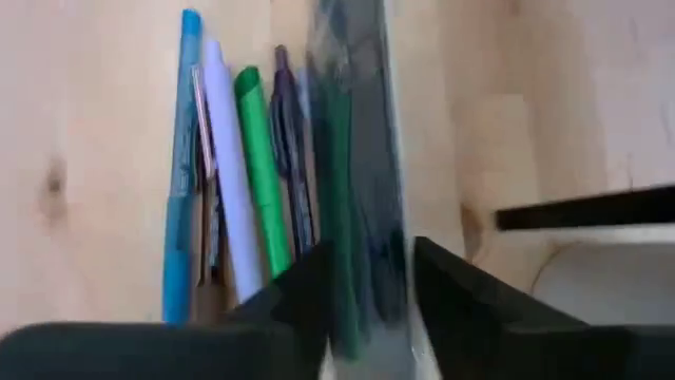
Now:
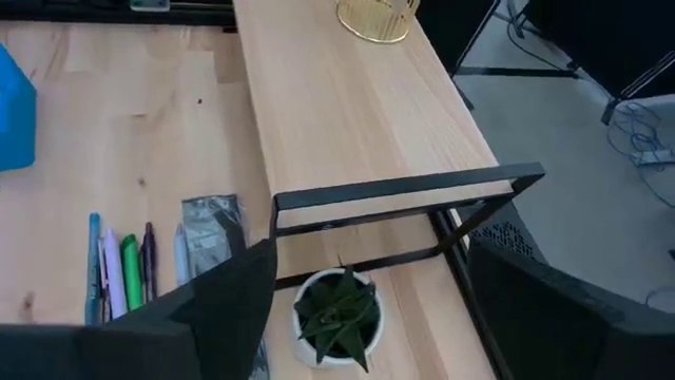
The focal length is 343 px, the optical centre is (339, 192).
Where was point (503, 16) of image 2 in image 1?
out of view
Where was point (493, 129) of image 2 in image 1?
out of view
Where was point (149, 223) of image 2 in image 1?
[281, 48]
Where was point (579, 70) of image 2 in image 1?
out of view
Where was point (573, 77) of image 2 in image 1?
out of view
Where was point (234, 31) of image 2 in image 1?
out of view
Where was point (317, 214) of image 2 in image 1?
out of view
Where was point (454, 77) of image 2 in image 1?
out of view
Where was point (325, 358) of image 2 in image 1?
out of view
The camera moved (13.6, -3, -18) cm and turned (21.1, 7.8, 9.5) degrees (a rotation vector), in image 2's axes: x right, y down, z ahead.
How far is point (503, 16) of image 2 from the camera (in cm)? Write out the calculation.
In image 1: out of view, so can't triangulate
Depth by eye ≈ 252.0 cm
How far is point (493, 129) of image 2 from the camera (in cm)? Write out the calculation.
In image 1: out of view, so can't triangulate
Depth by eye ≈ 182.7 cm
